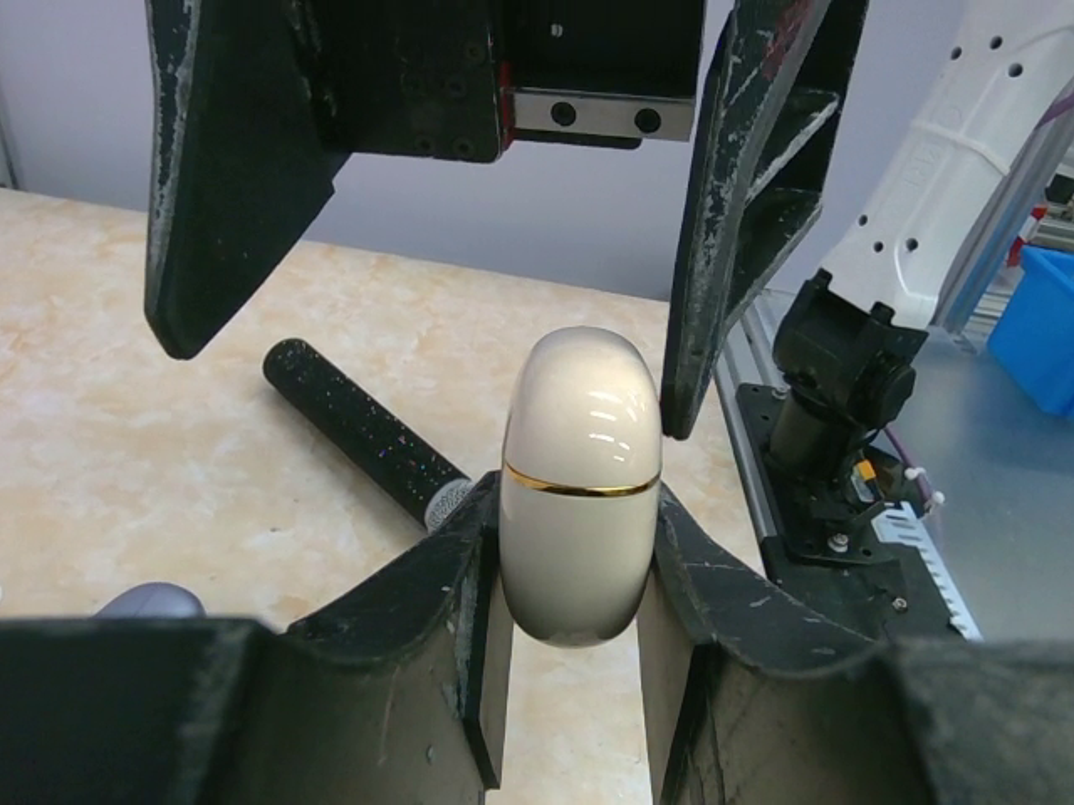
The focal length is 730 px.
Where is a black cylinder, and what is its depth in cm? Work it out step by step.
Pixel: (349, 418)
Endpoints: (337, 447), (377, 403)
Apparent span = √((377 - 337)² + (447 - 403)²) = 59 px
Real span ≈ 3.7 cm
Depth = focal length × real span / apparent span = 730 × 3.7 / 59 = 45.8 cm
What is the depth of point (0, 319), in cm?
52.9
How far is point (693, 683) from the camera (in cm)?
6.7
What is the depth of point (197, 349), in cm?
13.1
